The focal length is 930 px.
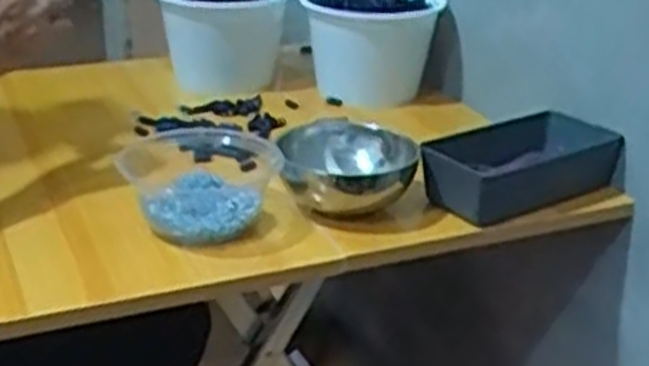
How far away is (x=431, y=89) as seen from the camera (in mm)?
1135

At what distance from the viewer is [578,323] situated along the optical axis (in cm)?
98.7

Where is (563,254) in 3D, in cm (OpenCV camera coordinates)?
(24.3, 7.3, 95.1)

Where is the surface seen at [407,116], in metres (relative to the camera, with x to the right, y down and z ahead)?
(0.102, -0.081, 1.147)

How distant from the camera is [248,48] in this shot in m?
1.108

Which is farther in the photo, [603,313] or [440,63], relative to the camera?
[440,63]

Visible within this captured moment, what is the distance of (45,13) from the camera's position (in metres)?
0.755

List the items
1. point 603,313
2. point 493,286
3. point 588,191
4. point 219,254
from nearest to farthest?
point 219,254
point 588,191
point 603,313
point 493,286

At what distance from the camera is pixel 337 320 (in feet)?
5.007

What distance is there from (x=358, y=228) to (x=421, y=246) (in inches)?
2.24

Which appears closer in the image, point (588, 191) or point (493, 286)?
point (588, 191)

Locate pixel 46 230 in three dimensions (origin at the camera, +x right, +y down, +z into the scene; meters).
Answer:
(-0.241, 0.041, 0.799)

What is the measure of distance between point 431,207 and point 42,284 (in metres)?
0.346

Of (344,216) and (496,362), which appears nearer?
(344,216)

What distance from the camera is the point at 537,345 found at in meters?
1.043

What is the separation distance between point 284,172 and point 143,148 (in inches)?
5.82

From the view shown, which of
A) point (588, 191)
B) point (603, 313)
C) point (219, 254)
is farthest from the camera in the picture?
point (603, 313)

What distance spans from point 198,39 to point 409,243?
1.367ft

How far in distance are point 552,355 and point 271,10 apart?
50.5cm

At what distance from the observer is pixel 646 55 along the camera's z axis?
0.799m

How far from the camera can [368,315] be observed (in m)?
1.462

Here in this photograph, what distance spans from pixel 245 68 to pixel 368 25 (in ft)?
0.518

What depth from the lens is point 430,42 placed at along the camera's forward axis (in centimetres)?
110.8
